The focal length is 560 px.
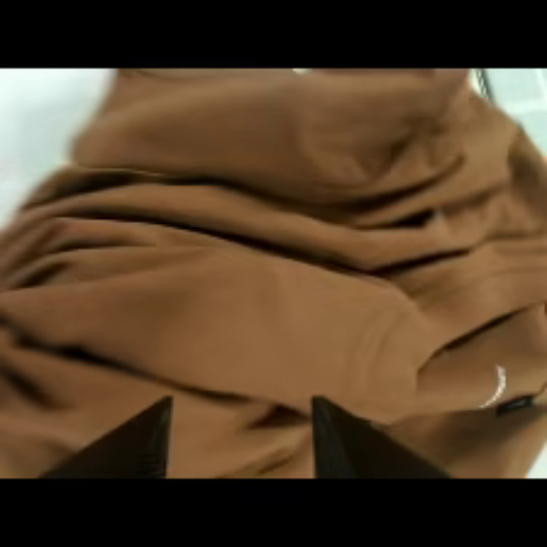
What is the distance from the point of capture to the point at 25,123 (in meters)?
0.295

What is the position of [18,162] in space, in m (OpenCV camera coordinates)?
(-0.114, -0.074, 0.291)

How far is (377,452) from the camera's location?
14.5cm

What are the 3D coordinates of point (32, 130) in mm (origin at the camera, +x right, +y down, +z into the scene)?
(-107, -91, 295)

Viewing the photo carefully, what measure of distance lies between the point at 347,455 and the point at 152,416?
5.9cm

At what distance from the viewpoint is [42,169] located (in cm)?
29.2

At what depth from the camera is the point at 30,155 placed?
0.960ft

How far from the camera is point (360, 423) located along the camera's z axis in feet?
0.551

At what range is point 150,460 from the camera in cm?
16.1

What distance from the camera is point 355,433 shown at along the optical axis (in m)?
0.159

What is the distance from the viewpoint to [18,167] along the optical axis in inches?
11.46

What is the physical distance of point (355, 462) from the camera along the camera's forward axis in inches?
5.87

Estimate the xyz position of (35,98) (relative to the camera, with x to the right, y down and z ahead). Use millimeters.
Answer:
(-107, -109, 297)
